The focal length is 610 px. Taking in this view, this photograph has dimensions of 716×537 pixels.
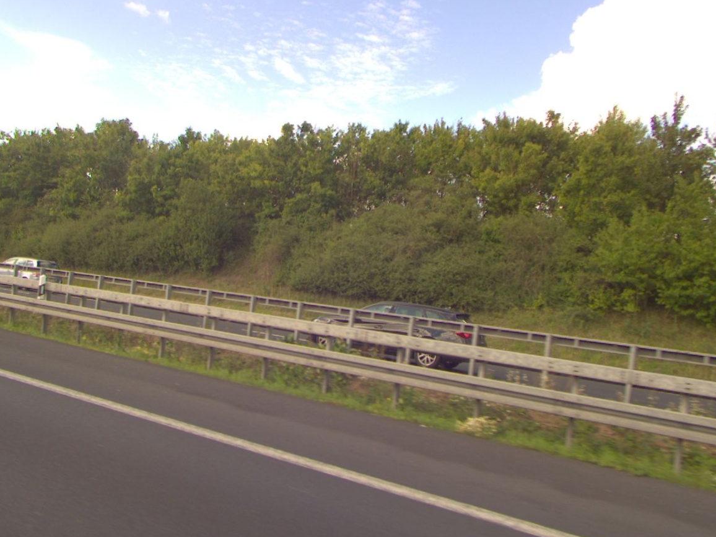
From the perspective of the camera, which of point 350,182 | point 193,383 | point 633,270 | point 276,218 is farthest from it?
point 276,218

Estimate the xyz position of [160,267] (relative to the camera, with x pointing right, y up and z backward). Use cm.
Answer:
(-1357, 8, -4111)

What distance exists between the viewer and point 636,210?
99.9ft

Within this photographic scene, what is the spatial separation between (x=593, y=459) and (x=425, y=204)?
28679mm

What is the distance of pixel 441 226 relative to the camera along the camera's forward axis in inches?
1345

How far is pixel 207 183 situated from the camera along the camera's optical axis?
1596 inches

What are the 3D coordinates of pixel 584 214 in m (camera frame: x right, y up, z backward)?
(12.03, 2.73, -34.05)

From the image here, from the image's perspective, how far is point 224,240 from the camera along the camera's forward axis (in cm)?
4011

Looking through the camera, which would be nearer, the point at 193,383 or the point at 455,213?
the point at 193,383

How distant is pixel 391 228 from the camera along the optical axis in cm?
3520

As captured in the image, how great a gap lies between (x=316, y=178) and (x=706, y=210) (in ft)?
71.5

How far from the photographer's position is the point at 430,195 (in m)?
36.7

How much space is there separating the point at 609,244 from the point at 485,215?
37.8ft

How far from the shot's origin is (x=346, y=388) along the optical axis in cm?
1171

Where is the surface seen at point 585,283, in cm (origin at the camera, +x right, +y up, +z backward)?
(1062, -74, -2963)

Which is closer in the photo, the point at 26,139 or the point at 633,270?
the point at 633,270

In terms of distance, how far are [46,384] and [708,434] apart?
8341 mm

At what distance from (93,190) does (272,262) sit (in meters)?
20.4

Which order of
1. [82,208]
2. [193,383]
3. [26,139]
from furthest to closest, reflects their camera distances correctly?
[26,139]
[82,208]
[193,383]

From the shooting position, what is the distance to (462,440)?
26.1 feet

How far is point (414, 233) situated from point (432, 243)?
1.43 meters

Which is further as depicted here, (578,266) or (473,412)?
(578,266)

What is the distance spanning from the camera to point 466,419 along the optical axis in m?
9.54
